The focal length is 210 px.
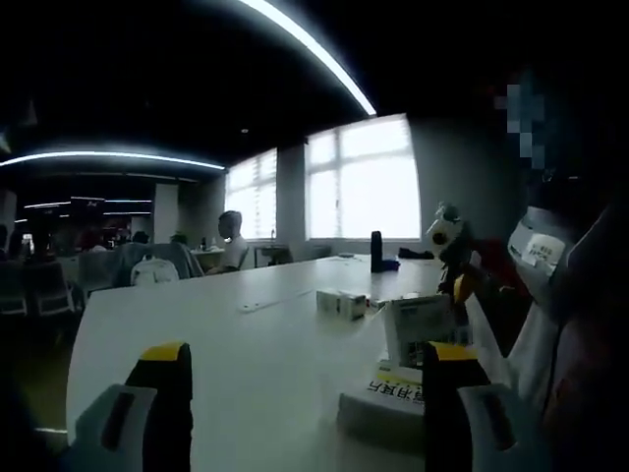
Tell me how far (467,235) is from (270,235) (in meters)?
3.652

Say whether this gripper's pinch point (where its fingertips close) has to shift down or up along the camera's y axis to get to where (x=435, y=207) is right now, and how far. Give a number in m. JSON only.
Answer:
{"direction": "up", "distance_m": 0.558}

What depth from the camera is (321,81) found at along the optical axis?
2.039m

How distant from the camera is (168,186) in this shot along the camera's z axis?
16.209 ft

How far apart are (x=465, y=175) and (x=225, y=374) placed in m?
2.768

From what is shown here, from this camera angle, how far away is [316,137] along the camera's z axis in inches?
123.34

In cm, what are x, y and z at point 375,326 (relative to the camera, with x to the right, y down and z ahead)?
(13.8, 16.6, 41.3)

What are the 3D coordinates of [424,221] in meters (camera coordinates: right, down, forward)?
(1.376, -0.344, 2.275)

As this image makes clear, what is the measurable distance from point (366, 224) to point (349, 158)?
39.86 inches

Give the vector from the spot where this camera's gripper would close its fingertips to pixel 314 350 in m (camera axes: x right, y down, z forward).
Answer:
(0.008, 0.123, 0.206)

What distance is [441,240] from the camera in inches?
12.16

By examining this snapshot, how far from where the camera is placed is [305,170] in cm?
322.3

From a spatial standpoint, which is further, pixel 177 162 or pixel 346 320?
pixel 177 162

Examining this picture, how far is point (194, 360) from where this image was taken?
26.6 centimetres

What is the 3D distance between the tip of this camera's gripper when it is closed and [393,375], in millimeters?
111

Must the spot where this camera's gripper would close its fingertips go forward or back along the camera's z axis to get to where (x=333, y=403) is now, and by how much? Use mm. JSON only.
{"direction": "forward", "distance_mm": 73}

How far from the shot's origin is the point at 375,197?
104.74 inches

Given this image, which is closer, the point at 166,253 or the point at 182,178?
the point at 166,253

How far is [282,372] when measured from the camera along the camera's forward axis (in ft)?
0.872

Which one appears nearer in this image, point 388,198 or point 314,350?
point 314,350

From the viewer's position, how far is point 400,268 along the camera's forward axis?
1.181 meters

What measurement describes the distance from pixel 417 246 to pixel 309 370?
97.54 inches

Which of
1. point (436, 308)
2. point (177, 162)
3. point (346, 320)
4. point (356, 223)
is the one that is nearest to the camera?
point (436, 308)

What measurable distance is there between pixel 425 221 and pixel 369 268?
5.128ft

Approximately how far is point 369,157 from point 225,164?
347.9 centimetres

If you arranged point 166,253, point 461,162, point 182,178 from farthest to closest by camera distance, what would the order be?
1. point 182,178
2. point 461,162
3. point 166,253

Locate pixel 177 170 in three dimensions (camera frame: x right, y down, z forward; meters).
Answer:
(-3.653, -2.156, 4.523)
